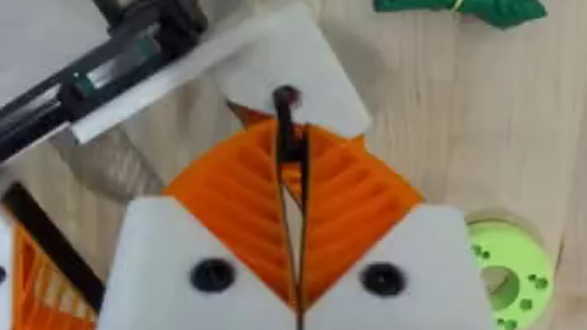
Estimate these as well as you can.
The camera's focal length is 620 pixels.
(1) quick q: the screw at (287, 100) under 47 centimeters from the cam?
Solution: yes
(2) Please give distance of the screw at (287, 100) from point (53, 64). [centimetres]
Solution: roughly 8 centimeters
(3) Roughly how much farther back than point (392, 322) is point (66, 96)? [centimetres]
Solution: roughly 6 centimeters
